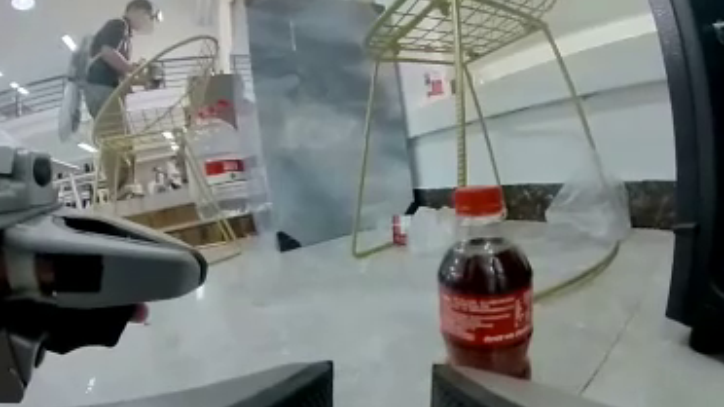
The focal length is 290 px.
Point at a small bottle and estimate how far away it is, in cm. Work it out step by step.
Location: (487, 271)
Endpoints: (438, 283), (532, 283)
Span in pixels = 532 - 438 = 94 px
Real span ≈ 5.6 cm
Distance = focal length * real span / span in pixels = 290 * 5.6 / 94 = 17.3 cm
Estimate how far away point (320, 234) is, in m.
0.879
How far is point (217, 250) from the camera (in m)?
0.988
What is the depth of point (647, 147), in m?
0.449
